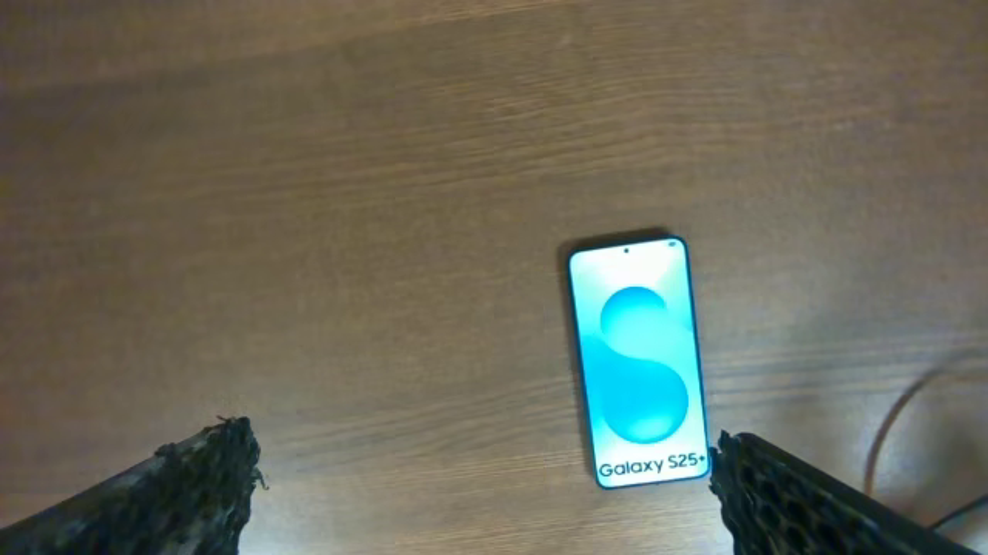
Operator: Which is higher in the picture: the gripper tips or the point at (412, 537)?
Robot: The gripper tips.
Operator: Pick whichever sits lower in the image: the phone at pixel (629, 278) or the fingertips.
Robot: The fingertips.
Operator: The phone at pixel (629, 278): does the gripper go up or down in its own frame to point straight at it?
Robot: Down.
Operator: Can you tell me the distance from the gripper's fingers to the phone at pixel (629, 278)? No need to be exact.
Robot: 0.24 metres.
